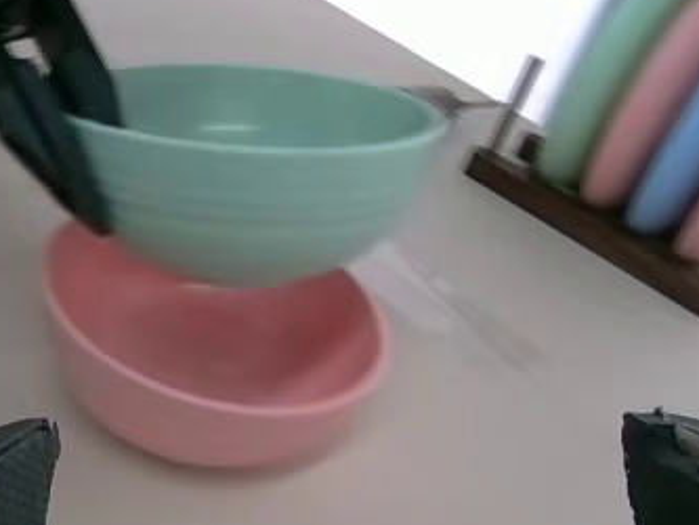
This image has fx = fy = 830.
(1) I'm trying to tell which is farther from the camera, pixel (590, 393) or pixel (166, 164).
Solution: pixel (590, 393)
(2) I'm trying to tell which is farther from the camera, pixel (693, 431) or pixel (322, 517).
Solution: pixel (322, 517)
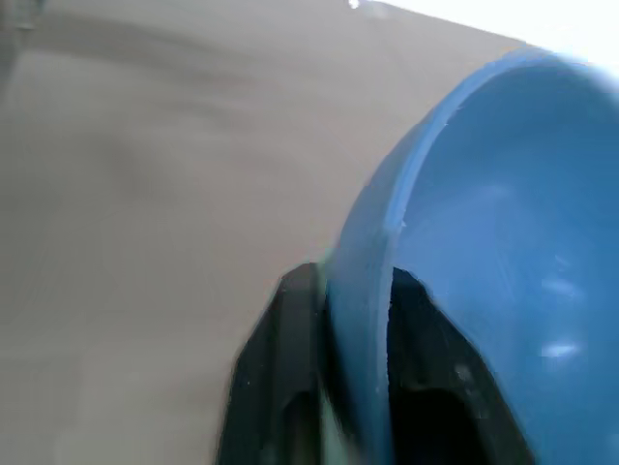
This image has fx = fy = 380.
(3) I'm trying to tell which is farther from the camera, pixel (174, 116) or pixel (589, 298).
Solution: pixel (174, 116)
(4) I'm trying to tell which is farther from the camera, pixel (78, 431) or pixel (358, 320).
Solution: pixel (78, 431)
